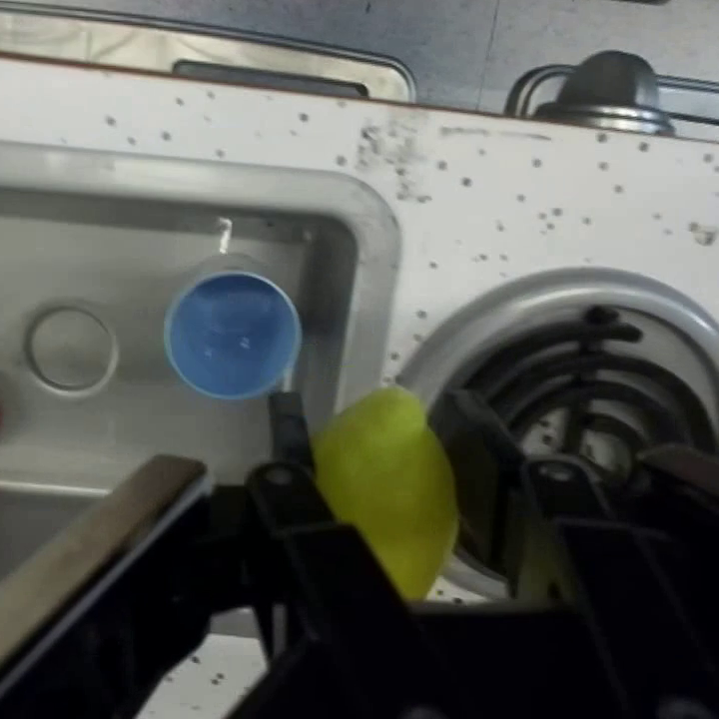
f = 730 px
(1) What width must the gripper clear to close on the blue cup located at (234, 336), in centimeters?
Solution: Somewhere near 5.0 cm.
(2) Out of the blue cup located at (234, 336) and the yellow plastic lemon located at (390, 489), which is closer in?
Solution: I'd say the yellow plastic lemon.
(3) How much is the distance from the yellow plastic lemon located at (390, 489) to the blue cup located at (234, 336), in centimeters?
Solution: roughly 13.2 cm
